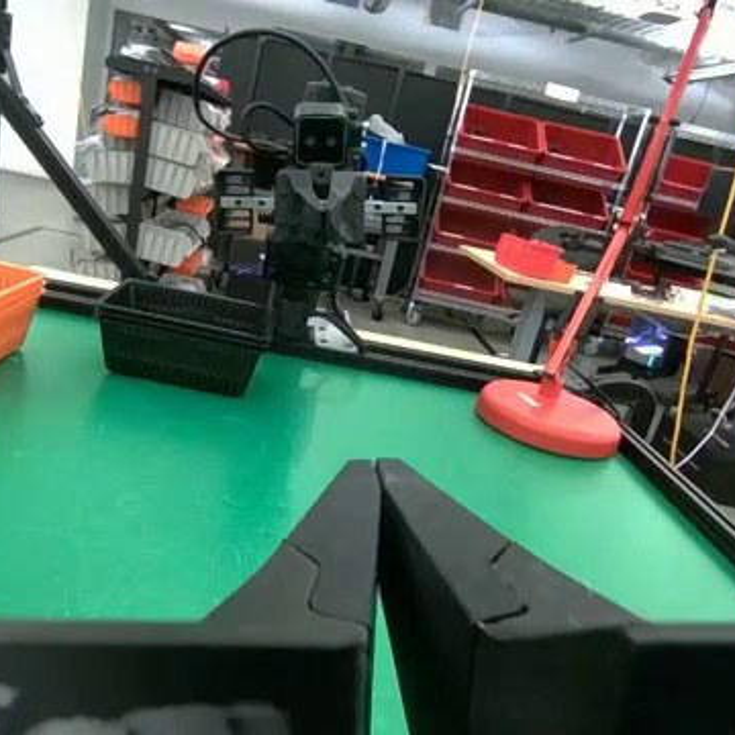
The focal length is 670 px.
Is the black basket at x=184, y=337 less than 20 centimeters wide from edge to edge?
[a] No [b] Yes
=> b
Would moving the black basket at x=184, y=337 left or right bring it to the horizontal centre of the image?
[a] left [b] right
=> b
